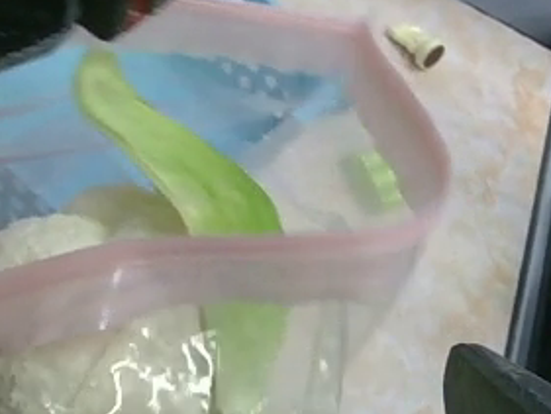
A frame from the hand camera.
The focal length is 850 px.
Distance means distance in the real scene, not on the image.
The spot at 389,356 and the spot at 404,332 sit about 0.9 inches from each other.
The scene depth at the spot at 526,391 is 4.5 inches.
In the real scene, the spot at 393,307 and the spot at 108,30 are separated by 16.0 inches, point to point.
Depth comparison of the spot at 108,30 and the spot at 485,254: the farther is the spot at 485,254.
